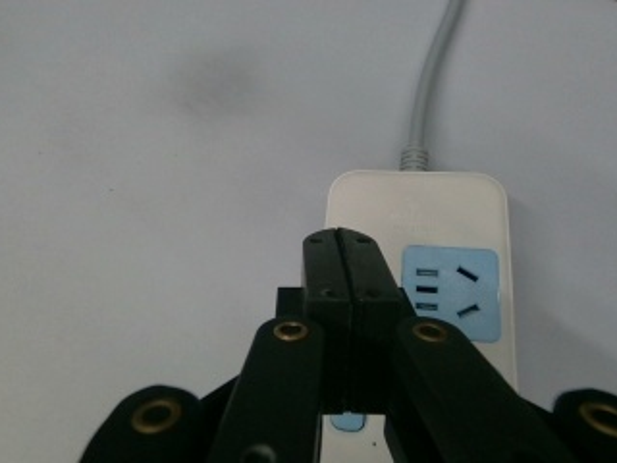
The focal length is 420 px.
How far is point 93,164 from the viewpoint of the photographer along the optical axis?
239 millimetres

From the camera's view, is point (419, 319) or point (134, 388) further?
point (134, 388)

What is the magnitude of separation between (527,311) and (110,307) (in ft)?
0.623

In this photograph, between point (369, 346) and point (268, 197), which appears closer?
point (369, 346)

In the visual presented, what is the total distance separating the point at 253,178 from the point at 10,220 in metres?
0.145

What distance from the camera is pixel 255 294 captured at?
0.637 ft

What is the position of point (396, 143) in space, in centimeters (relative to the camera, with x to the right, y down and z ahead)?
(4.4, -4.4, 21.2)

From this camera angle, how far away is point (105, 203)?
0.745ft

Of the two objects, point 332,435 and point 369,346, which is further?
point 332,435

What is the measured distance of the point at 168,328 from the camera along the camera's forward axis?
0.195 metres

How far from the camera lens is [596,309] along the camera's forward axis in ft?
0.564

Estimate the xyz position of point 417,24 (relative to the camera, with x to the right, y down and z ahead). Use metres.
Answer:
(0.062, -0.118, 0.239)

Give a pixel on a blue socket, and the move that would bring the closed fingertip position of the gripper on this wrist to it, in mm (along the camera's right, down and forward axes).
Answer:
[452, 292], offset (48, 16, 42)

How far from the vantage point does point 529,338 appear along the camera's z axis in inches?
6.76

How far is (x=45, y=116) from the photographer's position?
0.260 meters

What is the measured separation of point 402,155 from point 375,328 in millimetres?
134

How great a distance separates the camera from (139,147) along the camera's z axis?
23.8 centimetres

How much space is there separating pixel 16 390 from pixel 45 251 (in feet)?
0.233

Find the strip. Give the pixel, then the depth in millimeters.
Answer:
(415, 207), 169 millimeters
